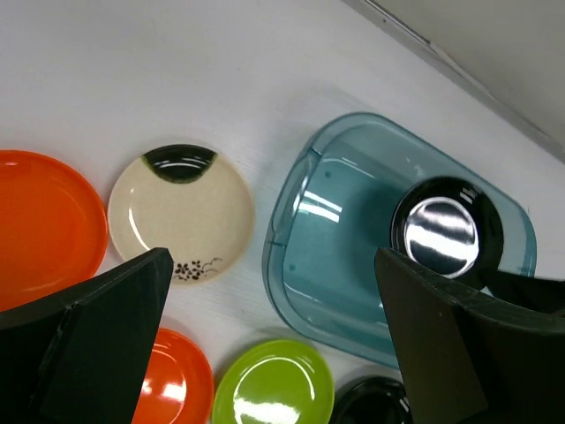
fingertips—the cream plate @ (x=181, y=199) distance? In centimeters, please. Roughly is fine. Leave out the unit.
25
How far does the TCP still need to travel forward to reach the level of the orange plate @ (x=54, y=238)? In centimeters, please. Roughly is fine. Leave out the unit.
11
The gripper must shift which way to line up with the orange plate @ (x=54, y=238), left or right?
left
